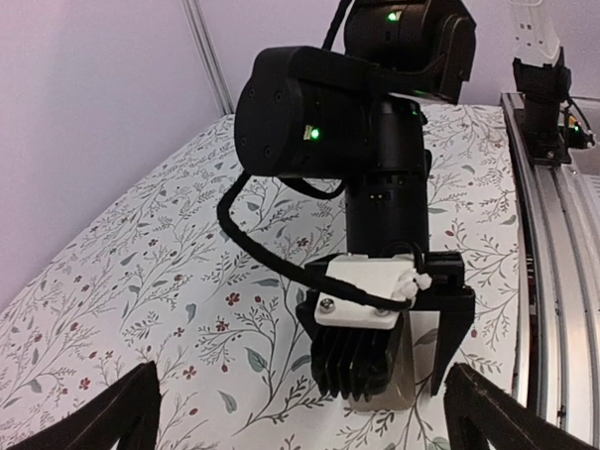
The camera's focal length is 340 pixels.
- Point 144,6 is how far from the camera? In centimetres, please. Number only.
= 63.8
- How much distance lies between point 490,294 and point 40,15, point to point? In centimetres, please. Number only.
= 82.9
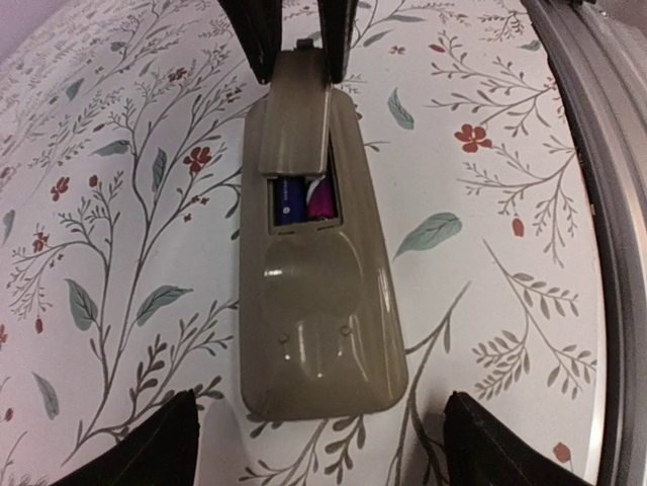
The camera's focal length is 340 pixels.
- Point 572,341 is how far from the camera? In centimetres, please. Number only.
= 9.9
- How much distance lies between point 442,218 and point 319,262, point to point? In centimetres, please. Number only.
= 5.7
